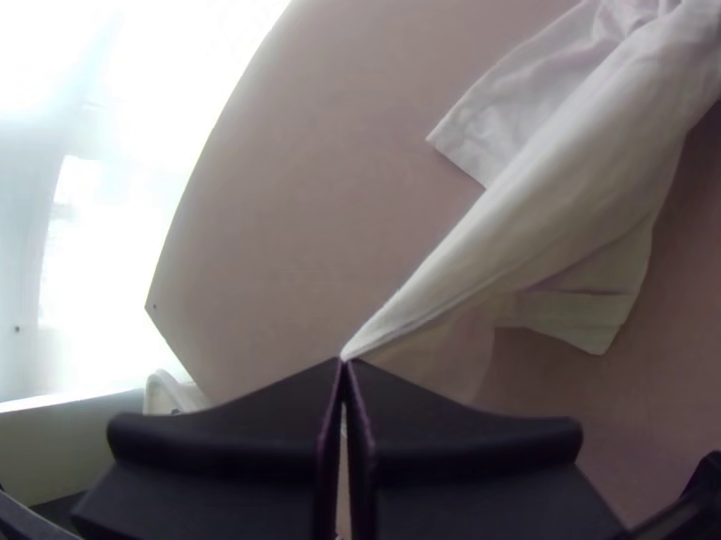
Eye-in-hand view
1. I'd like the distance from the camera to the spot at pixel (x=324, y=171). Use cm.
29.5
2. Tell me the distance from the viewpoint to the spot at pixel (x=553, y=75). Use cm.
20.4
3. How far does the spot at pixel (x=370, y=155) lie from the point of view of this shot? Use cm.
27.5
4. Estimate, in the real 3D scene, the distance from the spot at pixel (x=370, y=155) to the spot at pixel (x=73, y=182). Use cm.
42.0
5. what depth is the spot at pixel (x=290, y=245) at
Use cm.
31.0
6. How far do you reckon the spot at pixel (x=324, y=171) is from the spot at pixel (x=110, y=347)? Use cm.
60.5
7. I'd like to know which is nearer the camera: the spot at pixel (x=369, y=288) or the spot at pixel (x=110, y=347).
spot at pixel (x=369, y=288)
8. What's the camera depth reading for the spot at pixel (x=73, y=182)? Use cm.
35.2
